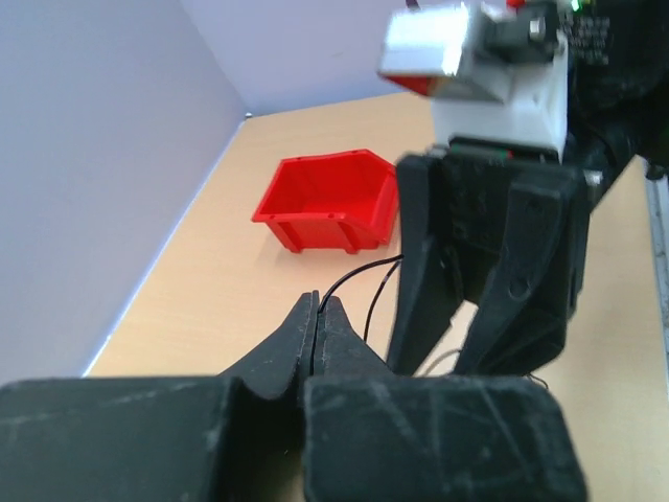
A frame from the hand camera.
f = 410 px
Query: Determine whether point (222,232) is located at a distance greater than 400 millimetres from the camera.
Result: Yep
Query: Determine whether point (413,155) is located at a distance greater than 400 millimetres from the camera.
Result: Nope
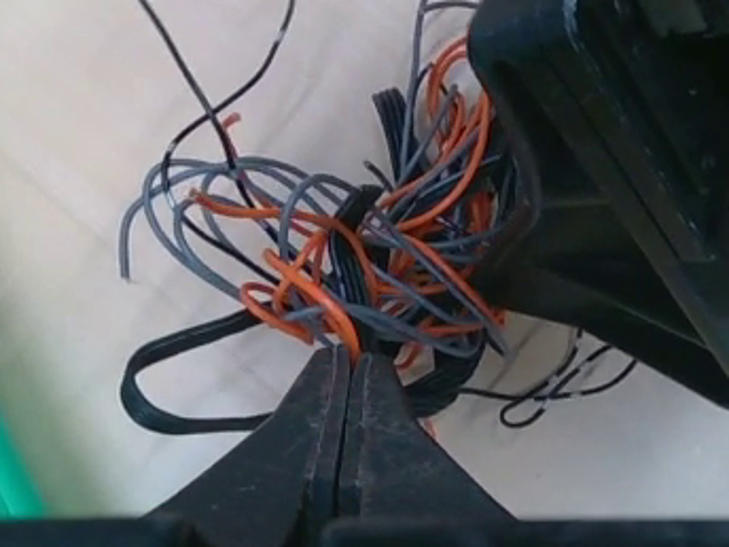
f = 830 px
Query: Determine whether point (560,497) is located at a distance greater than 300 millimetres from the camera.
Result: Nope
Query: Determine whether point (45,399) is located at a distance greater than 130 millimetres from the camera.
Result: Yep
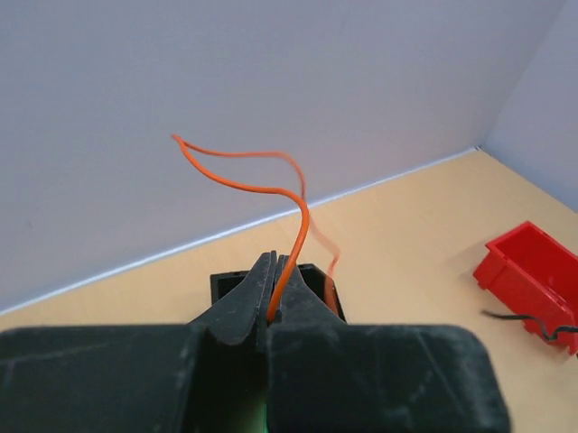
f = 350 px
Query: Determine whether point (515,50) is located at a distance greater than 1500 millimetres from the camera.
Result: Nope
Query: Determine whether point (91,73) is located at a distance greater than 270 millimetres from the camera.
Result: Yep
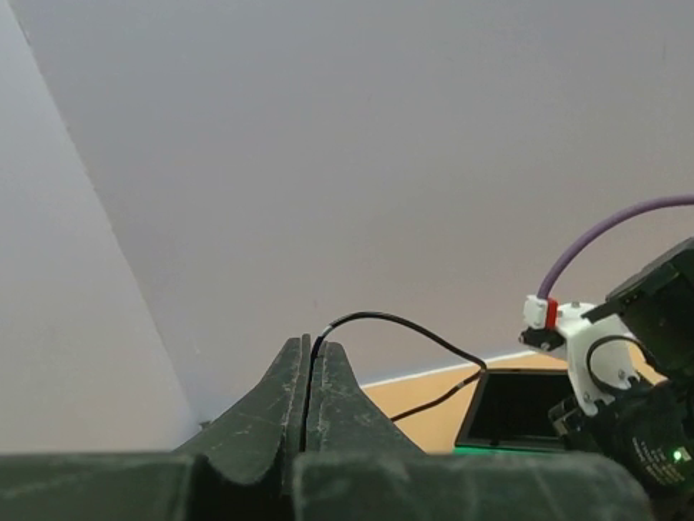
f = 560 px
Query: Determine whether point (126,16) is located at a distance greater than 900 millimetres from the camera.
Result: Nope
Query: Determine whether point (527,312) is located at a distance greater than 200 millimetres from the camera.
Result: Yep
